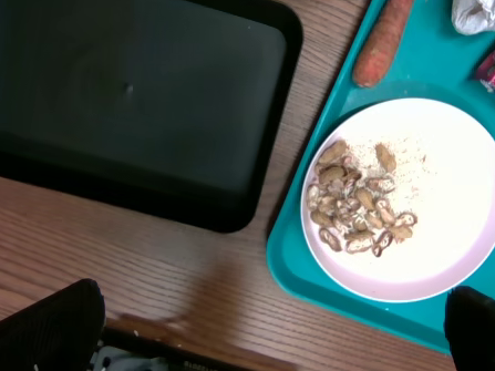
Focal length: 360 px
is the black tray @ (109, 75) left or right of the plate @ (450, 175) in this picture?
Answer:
Left.
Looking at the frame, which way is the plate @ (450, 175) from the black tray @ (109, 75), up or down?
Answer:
Down.
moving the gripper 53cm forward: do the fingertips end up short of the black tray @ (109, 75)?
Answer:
No.
